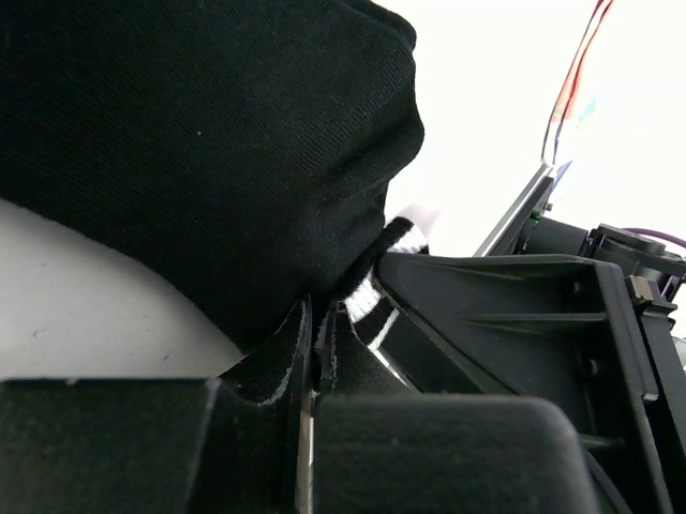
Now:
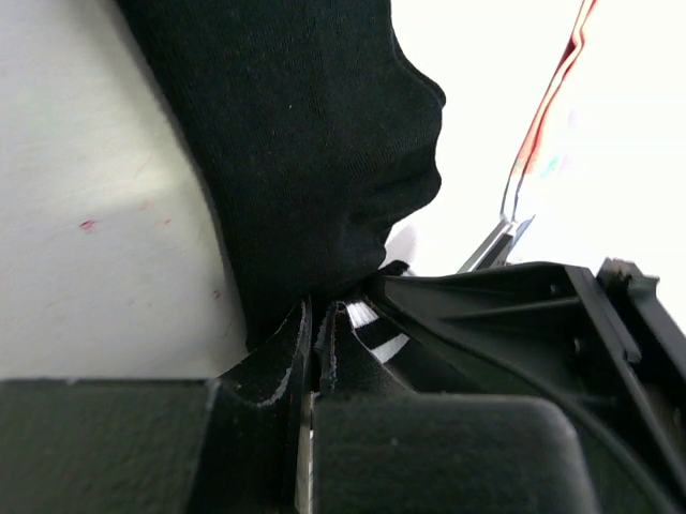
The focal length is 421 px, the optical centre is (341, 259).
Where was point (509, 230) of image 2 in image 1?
[550, 173]
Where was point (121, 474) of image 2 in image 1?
on the gripper
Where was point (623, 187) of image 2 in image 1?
[666, 120]
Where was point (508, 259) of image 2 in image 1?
[549, 200]
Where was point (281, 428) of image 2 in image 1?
on the gripper
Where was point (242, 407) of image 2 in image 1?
on the gripper
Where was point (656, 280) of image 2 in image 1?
moved
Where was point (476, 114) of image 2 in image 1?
[518, 74]
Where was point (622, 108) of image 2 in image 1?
[666, 37]
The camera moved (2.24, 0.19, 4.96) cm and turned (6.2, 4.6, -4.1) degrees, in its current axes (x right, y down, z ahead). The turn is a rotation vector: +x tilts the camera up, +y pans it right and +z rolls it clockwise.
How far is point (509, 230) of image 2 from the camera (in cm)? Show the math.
In image 1: (550, 173)
Lens distortion: small
Without the rotation = (550, 173) rotated by (-6.2, -4.6, 4.1) degrees = (511, 235)
Disparity in y = 235 - 230 = 5 px, too small to triangulate
Depth ~ 48.7 cm
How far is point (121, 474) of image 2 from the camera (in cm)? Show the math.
In image 1: it moves with the camera, so can't triangulate
Depth ~ 3.0 cm
